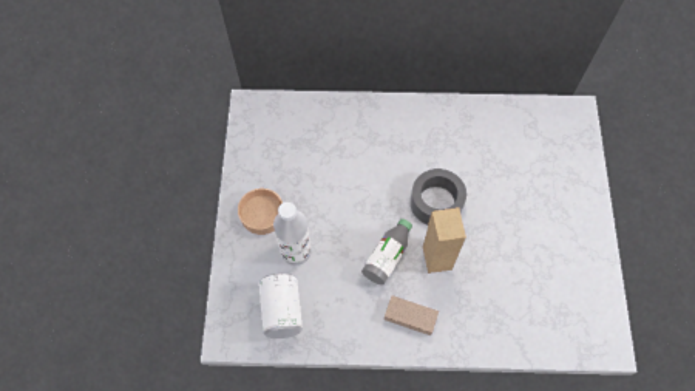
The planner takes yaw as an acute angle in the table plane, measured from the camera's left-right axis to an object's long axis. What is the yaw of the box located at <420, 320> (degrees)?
20 degrees
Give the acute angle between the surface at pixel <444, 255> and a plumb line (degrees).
0 degrees
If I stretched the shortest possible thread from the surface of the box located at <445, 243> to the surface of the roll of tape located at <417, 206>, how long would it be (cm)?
3.8 cm
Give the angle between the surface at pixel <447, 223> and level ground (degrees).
0 degrees
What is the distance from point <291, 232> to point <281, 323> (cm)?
16.8 cm
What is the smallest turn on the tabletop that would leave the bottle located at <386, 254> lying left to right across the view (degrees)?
59 degrees
